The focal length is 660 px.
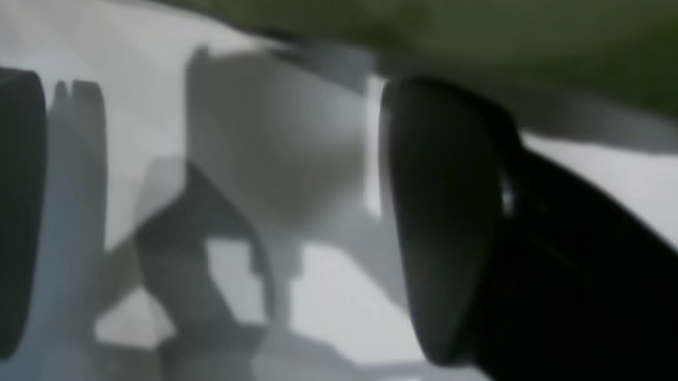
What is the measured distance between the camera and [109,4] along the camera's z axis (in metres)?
0.127

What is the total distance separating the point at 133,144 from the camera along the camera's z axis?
5.18 inches

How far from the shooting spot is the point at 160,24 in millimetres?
126

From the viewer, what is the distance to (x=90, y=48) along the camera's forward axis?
0.424 feet

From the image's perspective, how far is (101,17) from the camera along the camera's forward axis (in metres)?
0.128

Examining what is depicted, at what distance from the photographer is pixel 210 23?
0.125m
